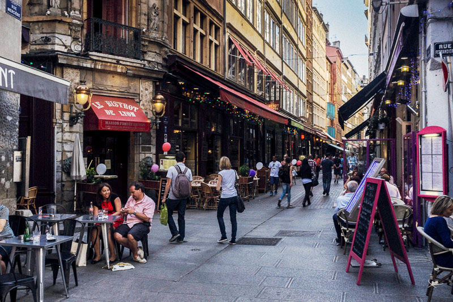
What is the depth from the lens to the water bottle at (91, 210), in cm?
748.0
